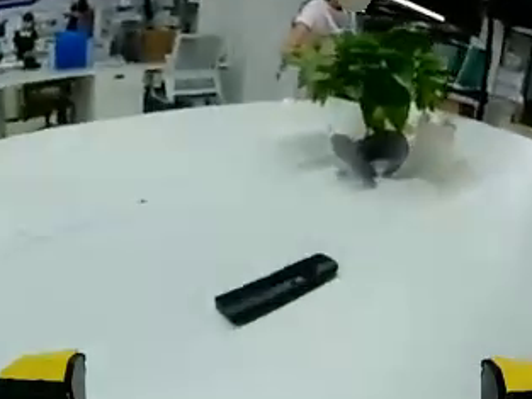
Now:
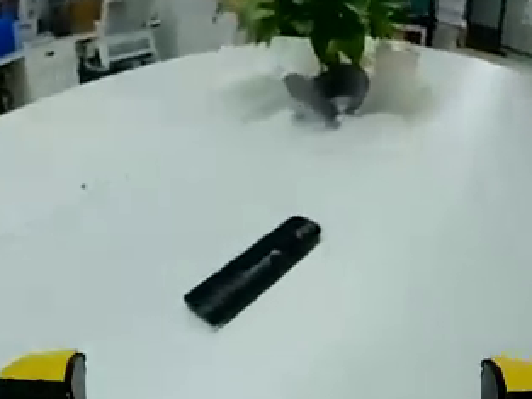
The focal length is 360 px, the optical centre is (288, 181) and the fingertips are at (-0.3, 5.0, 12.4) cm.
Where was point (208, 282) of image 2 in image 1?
[238, 291]
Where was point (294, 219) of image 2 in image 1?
[318, 256]
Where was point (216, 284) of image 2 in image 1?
[244, 293]
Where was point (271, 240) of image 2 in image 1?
[295, 268]
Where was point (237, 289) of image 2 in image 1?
[261, 301]
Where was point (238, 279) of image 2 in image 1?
[263, 292]
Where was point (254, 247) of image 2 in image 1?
[280, 271]
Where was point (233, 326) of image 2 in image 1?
[254, 329]
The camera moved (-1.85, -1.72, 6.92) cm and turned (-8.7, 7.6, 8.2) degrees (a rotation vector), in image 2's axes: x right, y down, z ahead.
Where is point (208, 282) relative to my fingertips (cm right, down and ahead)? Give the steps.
Same point in image 1: (238, 291)
Lens distortion: small
Without the rotation = (238, 291) rotated by (8.7, -7.6, -8.2) degrees = (203, 245)
Disparity in y = 245 − 282 = -37 px
Pixels from centre = 245 − 181 = 64 px
Depth = (focal length × move down − pixels from centre × move ahead) / disparity = (360 × (-1.72) − 64 × 6.92) / (-37) = (-619.2 − 442.88) / (-37) = -1062.08 / (-37) = 28.7 cm
Right of the camera ≈ -6.7 cm
Down from the camera ≈ 8.5 cm
Offset = (right, down, depth) − fingertips = (-6.7, 8.5, 28.7) − (-0.3, 5.0, 12.4) = (-6.4, 3.5, 16.3) cm
Between the fingers? no
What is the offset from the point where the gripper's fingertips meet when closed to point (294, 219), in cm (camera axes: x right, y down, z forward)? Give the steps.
Same point in image 1: (318, 256)
Lens distortion: small
Without the rotation = (318, 256) rotated by (8.7, -7.6, -8.2) degrees = (276, 199)
Disparity in y = 199 − 219 = -20 px
Pixels from centre = 199 − 181 = 18 px
Depth = (focal length × move down − pixels from centre × move ahead) / disparity = (360 × (-1.72) − 18 × 6.92) / (-20) = (-619.2 − 124.56) / (-20) = -743.76 / (-20) = 37.2 cm
Right of the camera = (x − centre x) × depth / focal length = (294 − 288) × 37.2 / 360 = 0.6 cm
Down from the camera = (y − centre y) × depth / focal length = (219 − 181) × 37.2 / 360 = 3.9 cm
Offset = (right, down, depth) − fingertips = (0.6, 3.9, 37.2) − (-0.3, 5.0, 12.4) = (0.9, -1.1, 24.8) cm
Between the fingers? no
